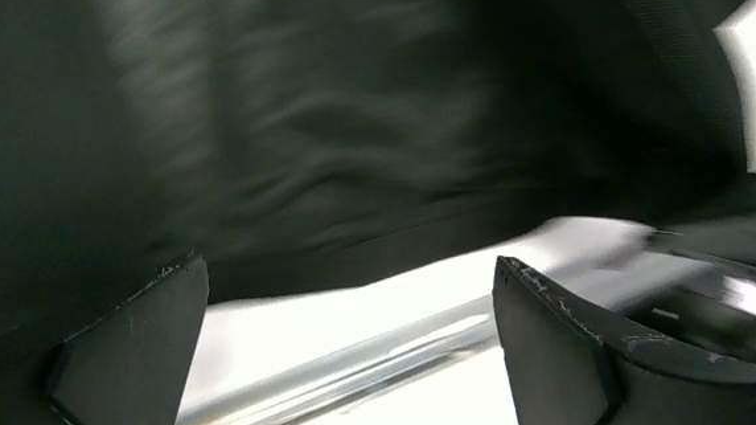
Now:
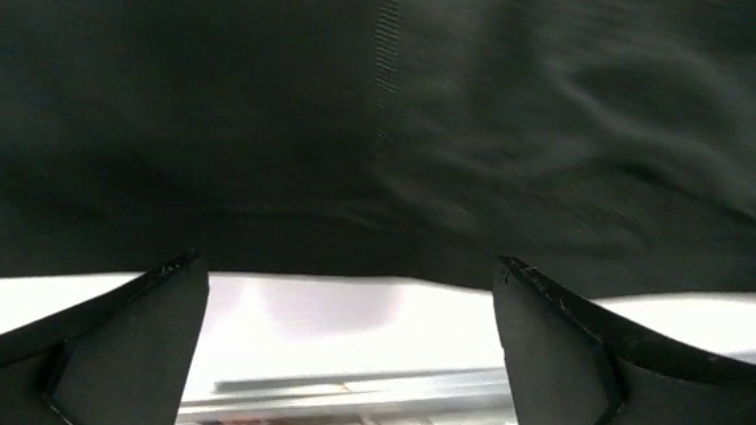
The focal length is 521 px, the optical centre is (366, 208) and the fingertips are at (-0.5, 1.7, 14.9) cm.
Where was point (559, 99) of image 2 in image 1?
[281, 141]
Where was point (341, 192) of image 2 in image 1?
[146, 247]
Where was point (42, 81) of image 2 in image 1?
out of view
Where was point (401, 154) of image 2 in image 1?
[183, 207]
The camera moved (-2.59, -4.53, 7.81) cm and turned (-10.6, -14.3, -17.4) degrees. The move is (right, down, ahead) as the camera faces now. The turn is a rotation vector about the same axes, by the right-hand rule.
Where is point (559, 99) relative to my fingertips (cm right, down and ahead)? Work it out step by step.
Same point in image 1: (281, 141)
Lens distortion: small
With the camera's turn undone = (281, 141) rotated by (10.6, 14.3, 17.4) degrees = (449, 37)
Disparity in x = 449 − 559 = -110 px
Pixels from centre = 449 − 366 = 83 px
Depth = (focal length × move right − pixels from centre × move ahead) ÷ disparity = (521 × (-2.59) − 83 × 7.81) ÷ (-110) = (-1349.39 − 648.23) ÷ (-110) = -1997.62 ÷ (-110) = 18.2 cm
Right of the camera = (x − centre x) × depth ÷ focal length = (559 − 366) × 18.2 ÷ 521 = 6.7 cm
Down from the camera = (y − centre y) × depth ÷ focal length = (99 − 208) × 18.2 ÷ 521 = -3.8 cm
Offset = (right, down, depth) − fingertips = (6.7, -3.8, 18.2) − (-0.5, 1.7, 14.9) = (7.2, -5.5, 3.3) cm
Between the fingers? no
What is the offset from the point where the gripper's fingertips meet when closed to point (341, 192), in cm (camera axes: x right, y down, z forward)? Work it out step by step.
Same point in image 1: (146, 247)
Lens distortion: small
With the camera's turn undone = (146, 247) rotated by (10.6, 14.3, 17.4) degrees = (297, 107)
Disparity in y = 107 − 192 = -85 px
Pixels from centre = 107 − 208 = -101 px
Depth = (focal length × move down − pixels from centre × move ahead) ÷ disparity = (521 × (-4.53) − (-101) × 7.81) ÷ (-85) = (-2360.13 − (-788.81)) ÷ (-85) = -1571.32 ÷ (-85) = 18.5 cm
Right of the camera = (x − centre x) × depth ÷ focal length = (341 − 366) × 18.5 ÷ 521 = -0.9 cm
Down from the camera = (y − centre y) × depth ÷ focal length = (192 − 208) × 18.5 ÷ 521 = -0.6 cm
Offset = (right, down, depth) − fingertips = (-0.9, -0.6, 18.5) − (-0.5, 1.7, 14.9) = (-0.4, -2.3, 3.6) cm
Between the fingers? no
